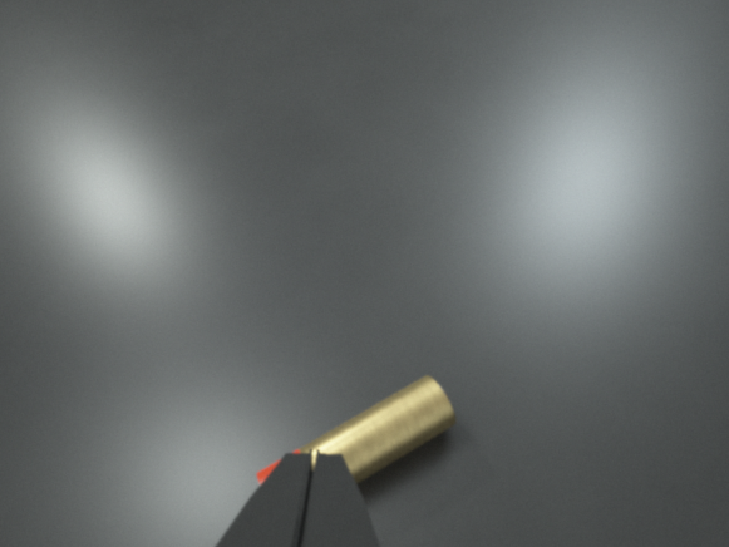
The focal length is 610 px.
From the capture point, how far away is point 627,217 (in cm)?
19.7

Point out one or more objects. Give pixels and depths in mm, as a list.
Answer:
- battery (385,429): 148 mm

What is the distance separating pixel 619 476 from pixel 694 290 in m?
0.06

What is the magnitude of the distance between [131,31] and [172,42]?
0.088 ft

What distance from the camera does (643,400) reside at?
16.1 centimetres

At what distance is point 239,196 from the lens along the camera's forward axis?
22.1cm

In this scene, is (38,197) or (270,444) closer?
(270,444)

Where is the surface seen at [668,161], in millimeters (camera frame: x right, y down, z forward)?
(104, -38, 210)

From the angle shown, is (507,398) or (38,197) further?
(38,197)

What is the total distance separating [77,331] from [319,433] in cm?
8.8

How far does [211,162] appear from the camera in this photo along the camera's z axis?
23.3 cm

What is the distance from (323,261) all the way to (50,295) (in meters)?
0.09

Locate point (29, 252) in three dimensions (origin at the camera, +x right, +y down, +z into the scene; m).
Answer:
(-0.120, -0.007, 0.215)

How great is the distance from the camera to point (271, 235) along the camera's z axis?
0.683 ft

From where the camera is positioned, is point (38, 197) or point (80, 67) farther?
point (80, 67)

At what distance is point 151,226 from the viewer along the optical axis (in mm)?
216

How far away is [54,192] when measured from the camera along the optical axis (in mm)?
232

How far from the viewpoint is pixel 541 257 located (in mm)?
191
